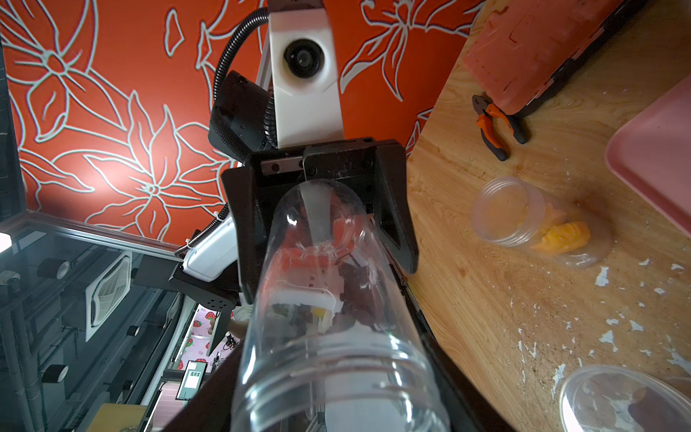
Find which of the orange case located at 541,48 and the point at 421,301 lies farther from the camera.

The point at 421,301 is more distant.

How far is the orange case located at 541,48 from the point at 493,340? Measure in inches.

The distance is about 14.5in.

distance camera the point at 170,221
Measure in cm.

Maybe 70.9cm.

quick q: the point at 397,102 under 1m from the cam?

Yes

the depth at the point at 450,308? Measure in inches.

Depth: 16.2in.

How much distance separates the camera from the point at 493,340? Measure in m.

Estimated at 0.331m.

